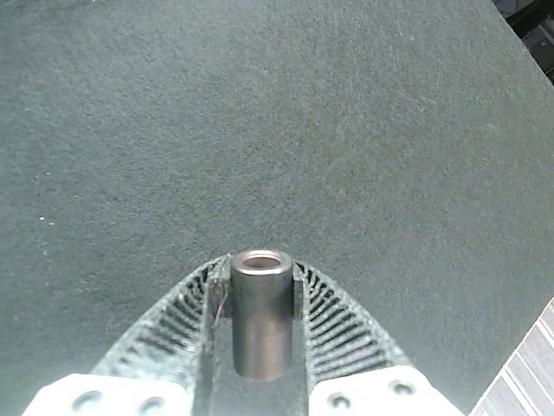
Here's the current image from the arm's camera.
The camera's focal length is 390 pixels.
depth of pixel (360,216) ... 9.0 inches.
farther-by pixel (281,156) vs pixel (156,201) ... 1.3 inches.
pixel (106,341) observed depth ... 6.4 inches.
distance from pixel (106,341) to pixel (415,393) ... 5.1 inches.
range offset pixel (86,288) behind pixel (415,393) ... 3.5 inches.
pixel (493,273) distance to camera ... 10.0 inches.
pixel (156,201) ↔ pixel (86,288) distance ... 1.9 inches.
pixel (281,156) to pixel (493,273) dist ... 6.2 inches.
